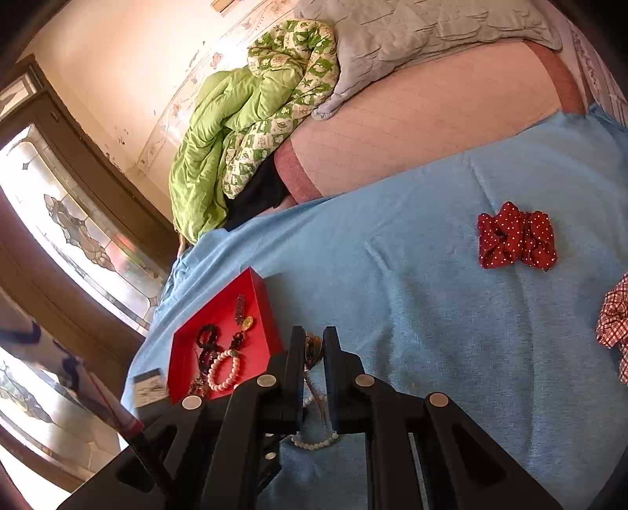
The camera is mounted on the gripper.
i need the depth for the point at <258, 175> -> 0.614m.
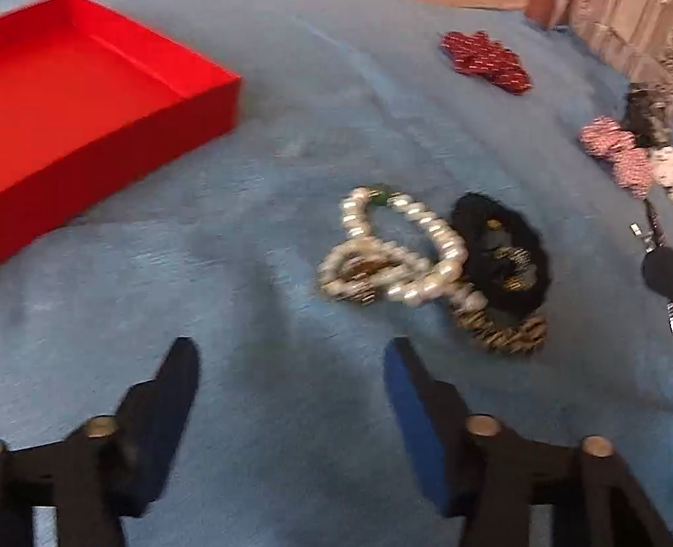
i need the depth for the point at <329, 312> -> 0.165m.
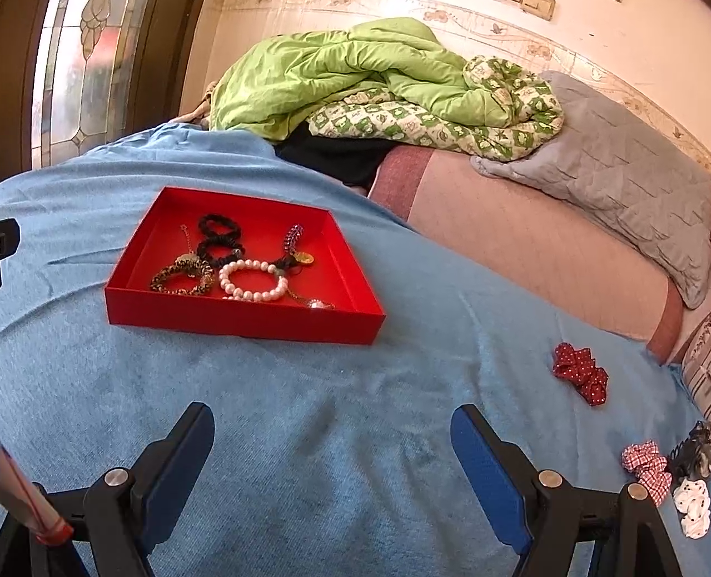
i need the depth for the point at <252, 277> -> 0.338m.
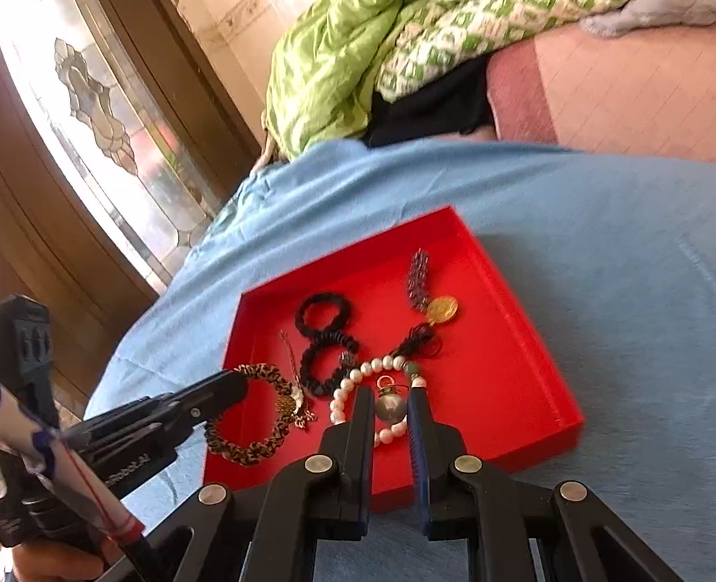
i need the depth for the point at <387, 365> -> 0.238m.
